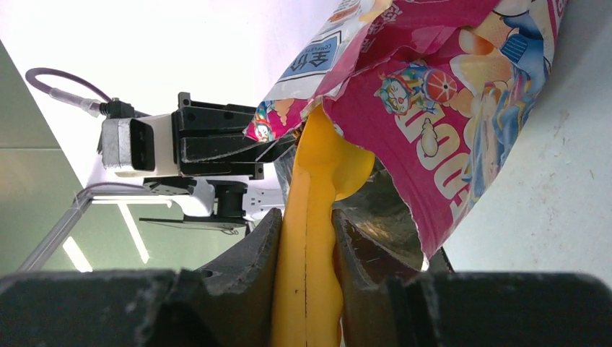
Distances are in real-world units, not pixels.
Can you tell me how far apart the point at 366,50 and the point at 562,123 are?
203mm

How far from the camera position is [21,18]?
0.700 meters

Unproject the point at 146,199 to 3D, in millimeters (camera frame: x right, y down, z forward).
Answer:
(-521, 83, 996)

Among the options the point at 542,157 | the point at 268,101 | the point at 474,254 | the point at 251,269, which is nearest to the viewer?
the point at 251,269

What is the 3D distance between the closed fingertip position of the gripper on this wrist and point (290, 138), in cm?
16.6

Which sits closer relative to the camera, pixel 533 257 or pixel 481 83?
pixel 481 83

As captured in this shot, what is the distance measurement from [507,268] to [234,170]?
31.2 cm

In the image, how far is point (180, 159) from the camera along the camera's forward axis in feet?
0.937

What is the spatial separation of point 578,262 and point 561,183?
0.214ft

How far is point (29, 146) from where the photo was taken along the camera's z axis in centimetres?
109.3

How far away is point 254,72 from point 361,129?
68.8cm

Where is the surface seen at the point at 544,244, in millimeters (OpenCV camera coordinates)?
(219, 65, 285)

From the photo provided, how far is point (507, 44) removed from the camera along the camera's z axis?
8.26 inches

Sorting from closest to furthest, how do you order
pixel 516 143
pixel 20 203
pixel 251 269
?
pixel 251 269 → pixel 516 143 → pixel 20 203

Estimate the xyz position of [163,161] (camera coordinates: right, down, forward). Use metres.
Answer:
(-0.134, -0.012, 0.285)

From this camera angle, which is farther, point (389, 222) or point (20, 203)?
point (20, 203)

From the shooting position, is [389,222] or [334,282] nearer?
[334,282]

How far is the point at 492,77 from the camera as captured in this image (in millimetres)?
200

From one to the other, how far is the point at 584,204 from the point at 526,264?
90mm

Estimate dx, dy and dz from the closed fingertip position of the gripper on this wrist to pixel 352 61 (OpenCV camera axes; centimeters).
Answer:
(2.6, -8.2, 2.8)

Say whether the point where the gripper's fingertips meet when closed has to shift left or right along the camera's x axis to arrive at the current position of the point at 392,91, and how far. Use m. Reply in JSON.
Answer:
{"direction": "right", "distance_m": 0.048}

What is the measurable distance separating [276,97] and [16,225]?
5.609 ft

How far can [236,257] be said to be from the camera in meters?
0.085

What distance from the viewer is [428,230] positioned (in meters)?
0.175

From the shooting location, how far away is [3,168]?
1.160 m

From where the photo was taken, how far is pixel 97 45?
0.738 metres

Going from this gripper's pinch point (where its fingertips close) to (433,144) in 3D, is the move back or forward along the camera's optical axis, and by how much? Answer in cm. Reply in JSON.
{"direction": "forward", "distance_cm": 3.2}
